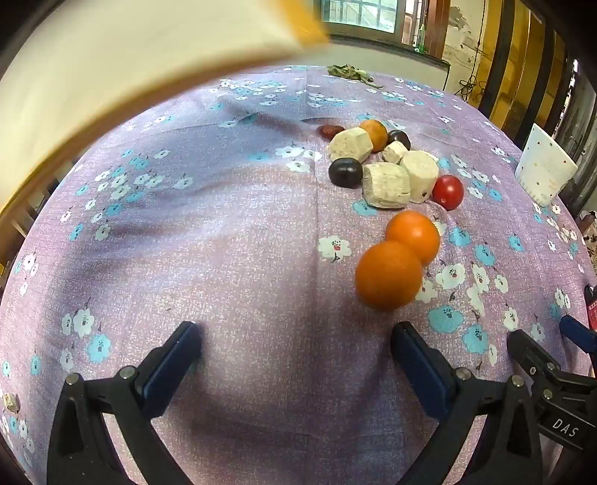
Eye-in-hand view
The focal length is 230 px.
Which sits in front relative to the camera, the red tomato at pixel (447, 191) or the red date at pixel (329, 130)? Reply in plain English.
The red tomato.
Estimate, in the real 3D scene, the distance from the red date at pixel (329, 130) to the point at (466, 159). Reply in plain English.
Roughly 19.0 centimetres in a straight line.
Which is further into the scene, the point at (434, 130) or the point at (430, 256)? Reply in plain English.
The point at (434, 130) is the more distant one.
